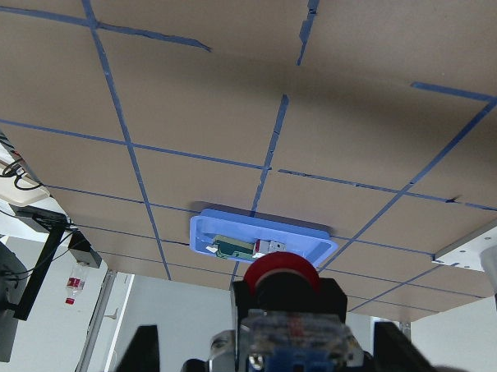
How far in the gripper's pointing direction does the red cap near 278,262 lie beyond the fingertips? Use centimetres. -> ~3.2 centimetres
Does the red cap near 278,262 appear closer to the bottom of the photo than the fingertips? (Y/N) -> N
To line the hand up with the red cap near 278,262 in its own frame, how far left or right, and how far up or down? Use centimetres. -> right by 0.9 centimetres, up by 2.3 centimetres
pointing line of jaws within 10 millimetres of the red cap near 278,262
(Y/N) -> N
